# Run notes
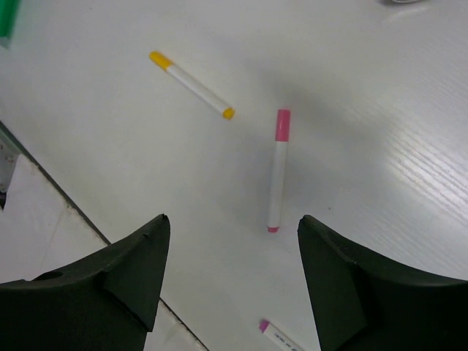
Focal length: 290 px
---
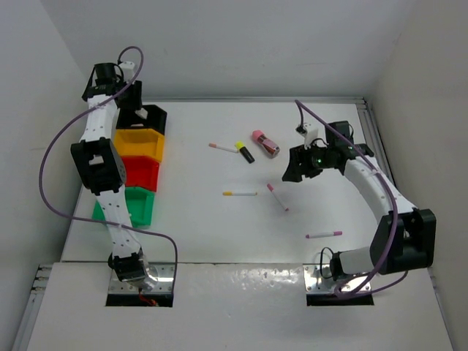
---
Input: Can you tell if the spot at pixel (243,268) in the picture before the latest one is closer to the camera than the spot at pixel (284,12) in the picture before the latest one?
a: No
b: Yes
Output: a
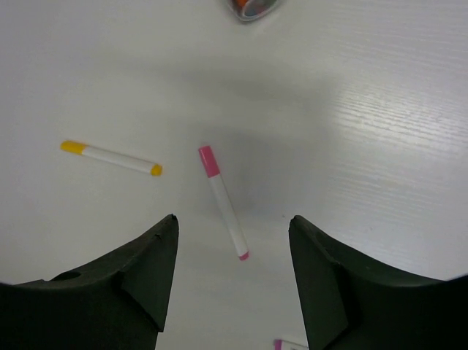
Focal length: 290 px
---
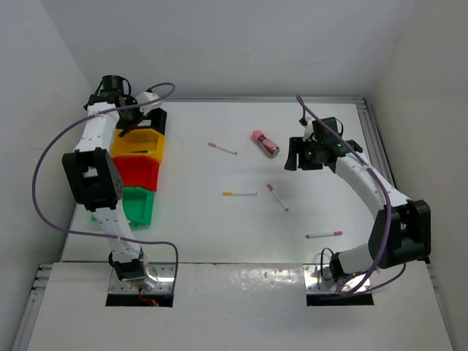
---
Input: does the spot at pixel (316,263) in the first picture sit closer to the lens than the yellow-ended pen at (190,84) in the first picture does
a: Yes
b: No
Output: a
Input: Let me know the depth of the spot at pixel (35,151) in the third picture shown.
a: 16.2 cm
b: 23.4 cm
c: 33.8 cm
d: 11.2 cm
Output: c
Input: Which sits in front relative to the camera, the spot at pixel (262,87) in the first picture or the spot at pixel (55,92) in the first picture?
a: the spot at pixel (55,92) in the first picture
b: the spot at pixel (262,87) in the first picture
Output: b
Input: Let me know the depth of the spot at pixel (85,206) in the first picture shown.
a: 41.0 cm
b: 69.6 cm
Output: a
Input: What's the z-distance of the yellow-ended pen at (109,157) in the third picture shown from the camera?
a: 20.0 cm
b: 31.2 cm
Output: b
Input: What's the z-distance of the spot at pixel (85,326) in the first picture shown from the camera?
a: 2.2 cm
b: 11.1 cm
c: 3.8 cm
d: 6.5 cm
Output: d
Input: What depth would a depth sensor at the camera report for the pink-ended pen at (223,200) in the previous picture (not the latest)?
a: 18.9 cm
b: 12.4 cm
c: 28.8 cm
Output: c
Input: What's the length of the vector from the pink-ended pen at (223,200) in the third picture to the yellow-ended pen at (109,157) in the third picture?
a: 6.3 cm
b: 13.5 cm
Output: b
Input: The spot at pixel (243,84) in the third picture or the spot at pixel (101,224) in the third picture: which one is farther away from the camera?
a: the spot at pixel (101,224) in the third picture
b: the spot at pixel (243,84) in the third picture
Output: a
